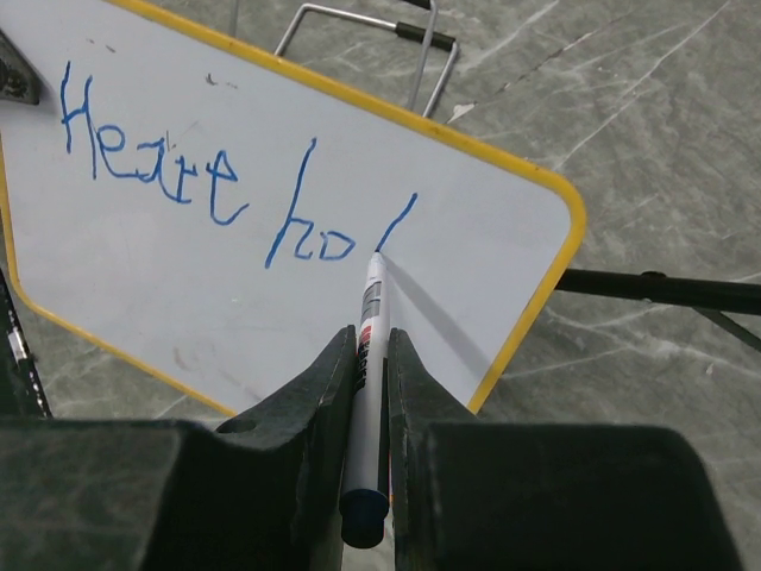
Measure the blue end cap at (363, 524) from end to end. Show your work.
True size ≈ 1.1 cm
Opposite edges: (363, 489), (363, 548)
Size in pixels = 548 - 489 = 59 px
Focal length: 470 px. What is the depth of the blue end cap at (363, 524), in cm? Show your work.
Depth = focal length * true size / size in pixels = 470 * 1.1 / 59 = 8.8 cm
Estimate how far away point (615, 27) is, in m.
0.372
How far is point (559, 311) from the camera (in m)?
0.335
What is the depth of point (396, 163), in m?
0.191
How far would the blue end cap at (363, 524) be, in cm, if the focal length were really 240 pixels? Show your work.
Depth = focal length * true size / size in pixels = 240 * 1.1 / 59 = 4.5 cm
